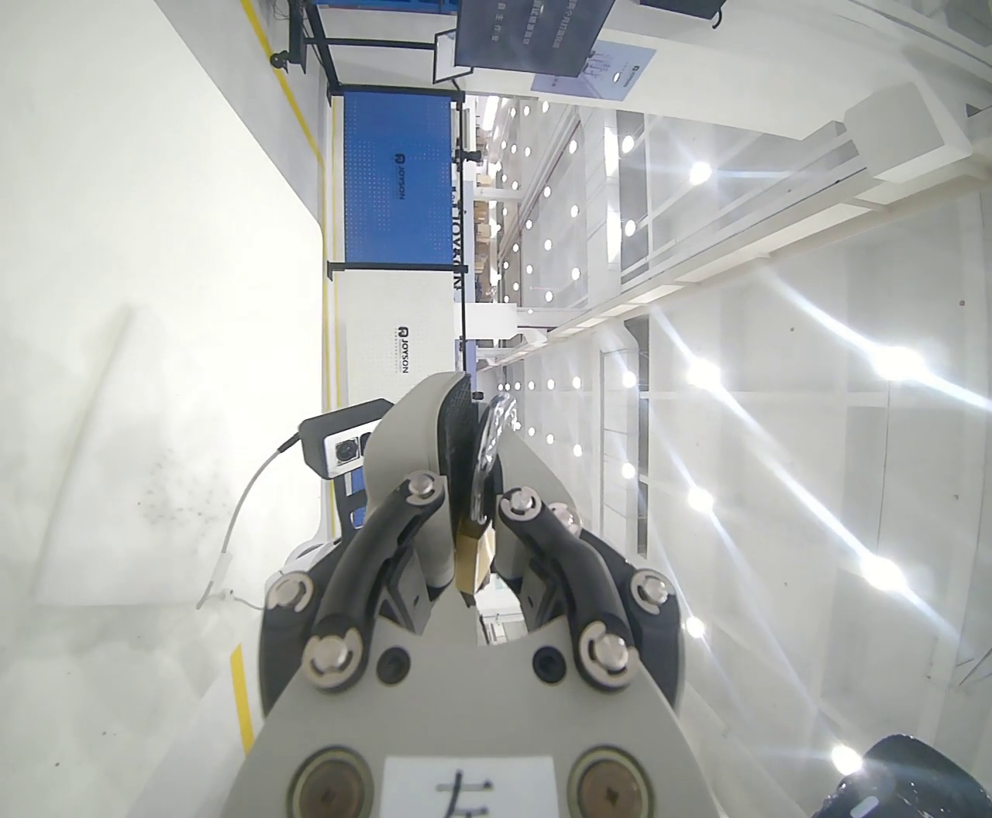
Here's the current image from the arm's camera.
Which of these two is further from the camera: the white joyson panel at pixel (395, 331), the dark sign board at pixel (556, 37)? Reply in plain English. As for the white joyson panel at pixel (395, 331) and the dark sign board at pixel (556, 37), the farther away is the white joyson panel.
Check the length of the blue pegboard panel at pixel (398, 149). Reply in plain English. Based on the photo, the length of the blue pegboard panel at pixel (398, 149) is estimated at 147 centimeters.
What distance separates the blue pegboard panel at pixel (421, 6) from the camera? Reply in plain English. Looking through the camera, the blue pegboard panel at pixel (421, 6) is about 225 centimeters away.
